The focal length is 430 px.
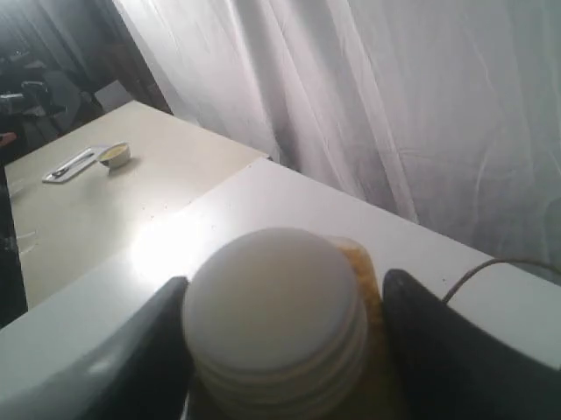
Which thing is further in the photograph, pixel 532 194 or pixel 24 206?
pixel 24 206

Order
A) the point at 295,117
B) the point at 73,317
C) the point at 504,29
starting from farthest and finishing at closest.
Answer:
the point at 295,117 → the point at 73,317 → the point at 504,29

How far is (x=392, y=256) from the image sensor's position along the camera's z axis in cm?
72.3

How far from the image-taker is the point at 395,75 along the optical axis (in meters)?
0.73

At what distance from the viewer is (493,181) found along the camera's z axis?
0.69m

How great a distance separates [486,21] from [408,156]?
1.020ft

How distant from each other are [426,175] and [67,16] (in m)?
2.14

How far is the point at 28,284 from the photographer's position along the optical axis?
1.11m

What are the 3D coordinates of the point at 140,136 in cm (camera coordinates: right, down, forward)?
(-57.8, -22.6, 179.5)

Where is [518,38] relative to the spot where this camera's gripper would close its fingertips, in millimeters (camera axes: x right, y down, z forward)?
(288, -220, 410)

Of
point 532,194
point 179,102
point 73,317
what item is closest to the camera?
point 532,194

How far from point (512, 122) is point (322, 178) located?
24.00 inches

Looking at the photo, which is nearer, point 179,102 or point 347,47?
point 347,47

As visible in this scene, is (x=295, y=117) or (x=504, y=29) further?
(x=295, y=117)

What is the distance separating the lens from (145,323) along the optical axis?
9.1 cm

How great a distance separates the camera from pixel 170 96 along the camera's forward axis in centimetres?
185.4

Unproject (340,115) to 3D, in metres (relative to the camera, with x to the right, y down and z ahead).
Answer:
(0.129, -0.161, 0.921)

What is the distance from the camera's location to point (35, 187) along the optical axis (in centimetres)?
175.3

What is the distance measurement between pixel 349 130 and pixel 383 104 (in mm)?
144

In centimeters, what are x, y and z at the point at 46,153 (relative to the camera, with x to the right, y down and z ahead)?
(-113.8, -18.5, 212.7)

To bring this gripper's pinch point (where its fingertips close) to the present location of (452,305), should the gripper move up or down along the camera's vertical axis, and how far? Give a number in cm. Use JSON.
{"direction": "down", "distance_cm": 12.6}

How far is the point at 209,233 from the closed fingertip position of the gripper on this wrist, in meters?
0.89

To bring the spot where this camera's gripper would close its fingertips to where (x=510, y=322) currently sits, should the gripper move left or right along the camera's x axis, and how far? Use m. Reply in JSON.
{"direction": "right", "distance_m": 0.292}

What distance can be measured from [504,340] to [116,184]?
1264mm

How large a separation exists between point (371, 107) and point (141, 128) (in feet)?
4.37

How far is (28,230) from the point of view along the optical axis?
1.41m

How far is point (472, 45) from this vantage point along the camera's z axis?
22.99 inches
